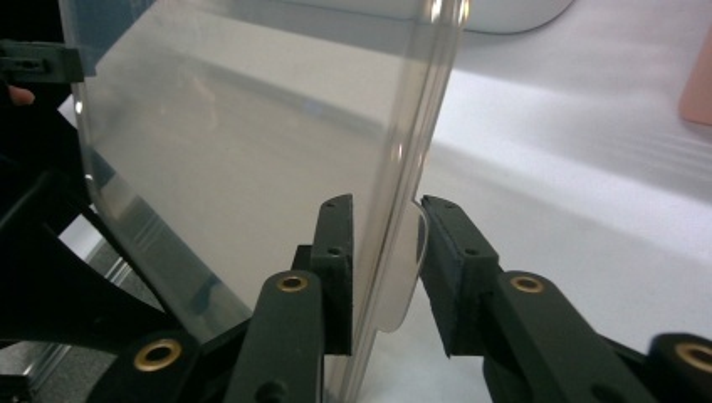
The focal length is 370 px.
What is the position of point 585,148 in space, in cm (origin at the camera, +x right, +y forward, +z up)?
(9.2, 14.4, 2.2)

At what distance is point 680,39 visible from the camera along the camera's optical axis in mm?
148

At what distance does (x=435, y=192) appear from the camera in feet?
0.527

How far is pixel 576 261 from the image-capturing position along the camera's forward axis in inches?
5.04

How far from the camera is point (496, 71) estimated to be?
0.176 m

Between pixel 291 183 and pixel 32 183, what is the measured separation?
0.796 feet

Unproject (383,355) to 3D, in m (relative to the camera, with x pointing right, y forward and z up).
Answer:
(0.011, 0.138, -0.058)

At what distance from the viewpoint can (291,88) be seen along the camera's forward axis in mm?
237

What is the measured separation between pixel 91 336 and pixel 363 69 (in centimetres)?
39.5

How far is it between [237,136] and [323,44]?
83 millimetres

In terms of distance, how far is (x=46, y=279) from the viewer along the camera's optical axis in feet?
1.055

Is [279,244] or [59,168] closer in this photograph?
[279,244]

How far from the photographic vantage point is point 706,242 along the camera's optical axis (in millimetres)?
116

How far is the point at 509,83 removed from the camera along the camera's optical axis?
0.557 feet

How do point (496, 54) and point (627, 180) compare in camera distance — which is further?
point (496, 54)

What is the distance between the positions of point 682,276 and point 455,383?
0.263ft

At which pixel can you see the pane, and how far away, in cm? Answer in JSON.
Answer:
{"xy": [252, 151], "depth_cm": 22.9}

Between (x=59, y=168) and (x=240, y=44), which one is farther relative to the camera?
(x=59, y=168)
